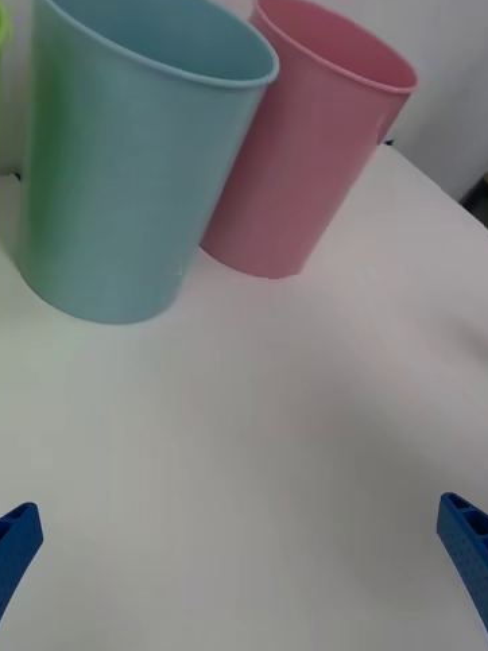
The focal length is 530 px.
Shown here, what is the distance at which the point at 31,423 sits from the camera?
37.2 cm

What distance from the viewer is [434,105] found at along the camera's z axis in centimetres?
100.1

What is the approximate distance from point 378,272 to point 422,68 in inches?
16.42

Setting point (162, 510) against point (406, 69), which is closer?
point (162, 510)

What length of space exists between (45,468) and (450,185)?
4.220 ft

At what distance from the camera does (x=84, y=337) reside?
44.5 cm

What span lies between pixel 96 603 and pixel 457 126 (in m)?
1.136

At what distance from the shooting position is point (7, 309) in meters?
0.439

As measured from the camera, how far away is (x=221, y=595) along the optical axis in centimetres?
33.1

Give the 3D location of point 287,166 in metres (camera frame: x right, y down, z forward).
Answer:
(0.039, -0.143, 0.488)

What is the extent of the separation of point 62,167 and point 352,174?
0.275 metres

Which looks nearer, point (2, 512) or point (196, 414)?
point (2, 512)

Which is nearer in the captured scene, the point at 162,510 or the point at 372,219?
the point at 162,510

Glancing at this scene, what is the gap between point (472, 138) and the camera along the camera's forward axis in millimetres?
1223

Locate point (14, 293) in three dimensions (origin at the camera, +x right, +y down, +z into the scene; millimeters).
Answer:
(-196, -27, 453)

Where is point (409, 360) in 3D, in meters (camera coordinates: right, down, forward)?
(0.180, 0.039, 0.577)

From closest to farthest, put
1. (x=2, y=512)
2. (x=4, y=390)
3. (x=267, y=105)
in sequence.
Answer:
1. (x=2, y=512)
2. (x=4, y=390)
3. (x=267, y=105)

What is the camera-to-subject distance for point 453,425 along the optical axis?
526 millimetres

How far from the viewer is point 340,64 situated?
565mm

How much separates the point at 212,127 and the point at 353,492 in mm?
295

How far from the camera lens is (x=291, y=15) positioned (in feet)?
1.723

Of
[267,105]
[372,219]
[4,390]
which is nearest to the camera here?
[4,390]

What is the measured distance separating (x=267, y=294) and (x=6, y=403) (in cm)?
29.2
